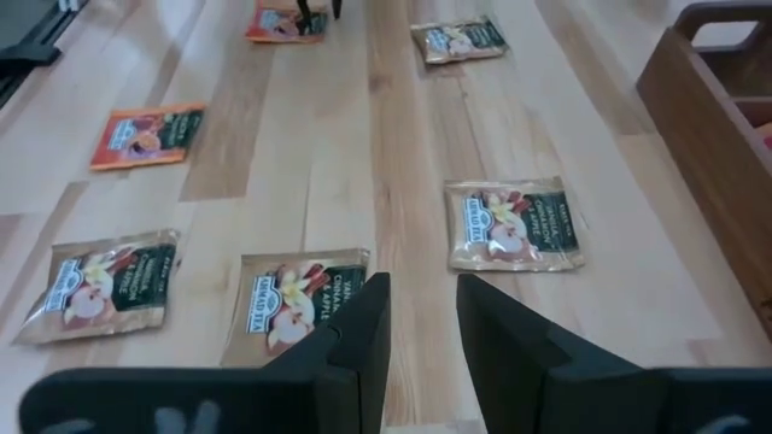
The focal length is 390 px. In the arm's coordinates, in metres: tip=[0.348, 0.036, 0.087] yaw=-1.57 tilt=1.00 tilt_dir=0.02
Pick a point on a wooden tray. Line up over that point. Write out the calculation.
Wooden tray: pixel (703, 84)
Going straight down, the gripper lands at: (414, 382)
Offset right in the image ≈ 0.185 m
Offset up in the image ≈ 0.161 m
Image right, in the arm's axes = (cos(yaw), sin(yaw)) = (cos(-1.57), sin(-1.57)) = (0.001, -1.000)
Image up, in the arm's axes = (-sin(yaw), cos(yaw)) = (1.000, 0.001)
Move = offset right * image right + offset up * image up = 0.185 * (0.001, -1.000) + 0.161 * (1.000, 0.001) = (0.161, -0.185) m
Target = tip + move = (0.348, 0.036) + (0.161, -0.185) = (0.509, -0.149) m
Distance to move = sqrt(0.161^2 + (-0.185)^2) = 0.245 m
Already lined up (within 0.02 m)? 0.245 >= 0.02, so no
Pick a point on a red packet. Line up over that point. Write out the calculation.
Red packet: pixel (148, 134)
Going straight down, the gripper lands at: (414, 382)
Offset right in the image ≈ -0.199 m
Offset up in the image ≈ 0.182 m
Image right, in the arm's axes = (cos(yaw), sin(yaw)) = (cos(-1.57), sin(-1.57)) = (0.001, -1.000)
Image up, in the arm's axes = (-sin(yaw), cos(yaw)) = (1.000, 0.001)
Move = offset right * image right + offset up * image up = -0.199 * (0.001, -1.000) + 0.182 * (1.000, 0.001) = (0.182, 0.199) m
Target = tip + move = (0.348, 0.036) + (0.182, 0.199) = (0.530, 0.235) m
Distance to move = sqrt(0.182^2 + 0.199^2) = 0.270 m
Already lined up (within 0.02 m)? 0.270 >= 0.02, so no
